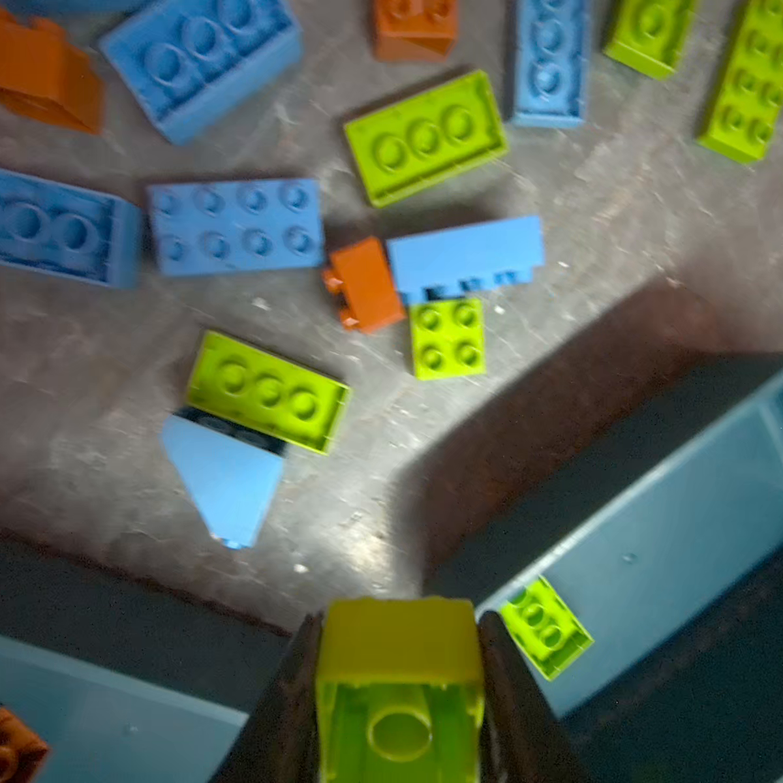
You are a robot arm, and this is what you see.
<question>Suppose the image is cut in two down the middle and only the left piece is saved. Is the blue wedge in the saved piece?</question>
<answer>yes</answer>
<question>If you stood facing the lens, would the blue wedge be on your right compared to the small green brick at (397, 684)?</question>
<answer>yes</answer>
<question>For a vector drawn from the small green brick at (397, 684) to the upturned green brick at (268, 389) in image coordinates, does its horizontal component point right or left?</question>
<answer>left</answer>
